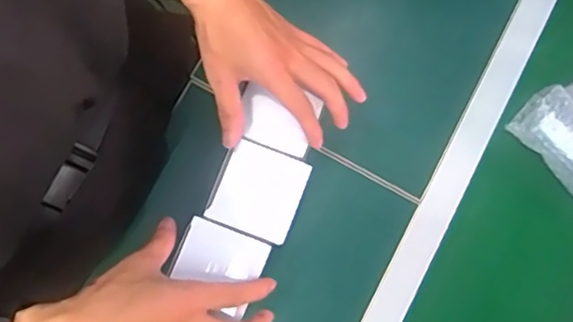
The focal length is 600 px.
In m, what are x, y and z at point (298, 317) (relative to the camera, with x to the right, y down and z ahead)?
(0.015, 0.182, 0.711)

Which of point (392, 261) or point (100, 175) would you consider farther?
point (392, 261)

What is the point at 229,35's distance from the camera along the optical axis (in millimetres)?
459

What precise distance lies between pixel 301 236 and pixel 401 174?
139 millimetres

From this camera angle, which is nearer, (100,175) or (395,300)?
(100,175)

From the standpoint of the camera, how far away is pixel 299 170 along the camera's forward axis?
50.9cm

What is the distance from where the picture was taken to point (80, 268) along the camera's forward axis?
0.520m

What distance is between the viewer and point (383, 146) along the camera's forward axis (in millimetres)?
687

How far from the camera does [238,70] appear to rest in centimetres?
46.8

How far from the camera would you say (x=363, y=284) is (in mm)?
702

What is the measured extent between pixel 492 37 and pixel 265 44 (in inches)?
14.65

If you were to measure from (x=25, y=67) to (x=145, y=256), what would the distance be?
18.5 cm

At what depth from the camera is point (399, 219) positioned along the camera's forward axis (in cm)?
68.4

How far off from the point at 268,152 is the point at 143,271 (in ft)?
0.456

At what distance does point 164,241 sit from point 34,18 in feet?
0.729

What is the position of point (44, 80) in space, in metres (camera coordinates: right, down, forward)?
(-0.144, -0.048, 0.360)

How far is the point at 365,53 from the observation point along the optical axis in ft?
2.387

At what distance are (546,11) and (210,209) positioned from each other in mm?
494

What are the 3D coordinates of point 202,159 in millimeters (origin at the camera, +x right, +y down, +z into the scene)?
(-96, -3, 698)

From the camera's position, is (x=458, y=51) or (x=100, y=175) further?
(x=458, y=51)

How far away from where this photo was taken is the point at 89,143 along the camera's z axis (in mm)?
463
